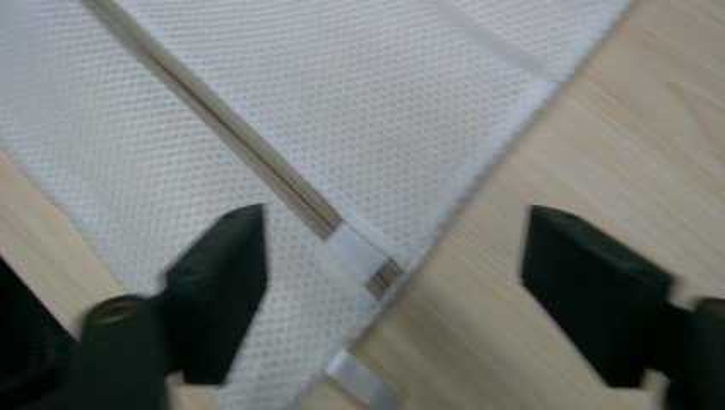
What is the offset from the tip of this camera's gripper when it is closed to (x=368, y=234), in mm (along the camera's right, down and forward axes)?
(-6, 6, 45)

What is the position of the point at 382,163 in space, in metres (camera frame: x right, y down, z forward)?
(0.009, -0.018, 0.163)

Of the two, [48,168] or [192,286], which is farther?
[48,168]

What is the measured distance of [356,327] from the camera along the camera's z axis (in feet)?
0.49

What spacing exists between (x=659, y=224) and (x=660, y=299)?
117 millimetres

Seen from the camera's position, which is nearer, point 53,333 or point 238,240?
point 238,240

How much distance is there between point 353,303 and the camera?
152mm

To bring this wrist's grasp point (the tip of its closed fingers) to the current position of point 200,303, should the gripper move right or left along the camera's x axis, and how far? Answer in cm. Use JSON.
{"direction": "left", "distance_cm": 3.7}

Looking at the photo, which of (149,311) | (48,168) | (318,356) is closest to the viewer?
(149,311)

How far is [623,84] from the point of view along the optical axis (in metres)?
0.17

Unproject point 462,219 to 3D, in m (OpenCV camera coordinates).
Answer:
(0.042, 0.006, 0.157)

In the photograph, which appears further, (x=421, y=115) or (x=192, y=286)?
(x=421, y=115)

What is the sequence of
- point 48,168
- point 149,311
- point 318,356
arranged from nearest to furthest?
point 149,311 < point 318,356 < point 48,168

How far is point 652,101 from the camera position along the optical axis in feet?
0.54

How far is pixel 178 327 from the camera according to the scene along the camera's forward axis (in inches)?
2.56

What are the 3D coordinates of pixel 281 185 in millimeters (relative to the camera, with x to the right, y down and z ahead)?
(-35, -8, 163)

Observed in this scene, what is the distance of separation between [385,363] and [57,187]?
0.17 meters

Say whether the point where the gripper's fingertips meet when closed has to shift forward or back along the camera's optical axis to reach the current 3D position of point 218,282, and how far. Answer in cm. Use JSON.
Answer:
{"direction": "back", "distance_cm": 4.6}

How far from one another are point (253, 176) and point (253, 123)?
0.03 m

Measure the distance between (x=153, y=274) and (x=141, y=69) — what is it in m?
0.10

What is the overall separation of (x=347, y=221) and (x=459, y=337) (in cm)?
6.5

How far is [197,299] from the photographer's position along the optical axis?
64mm

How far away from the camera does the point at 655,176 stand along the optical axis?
158mm

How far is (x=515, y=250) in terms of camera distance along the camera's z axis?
15.4 centimetres

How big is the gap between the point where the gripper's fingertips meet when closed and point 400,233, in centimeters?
4.5

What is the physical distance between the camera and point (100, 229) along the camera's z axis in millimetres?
162

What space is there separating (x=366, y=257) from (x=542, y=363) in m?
0.08
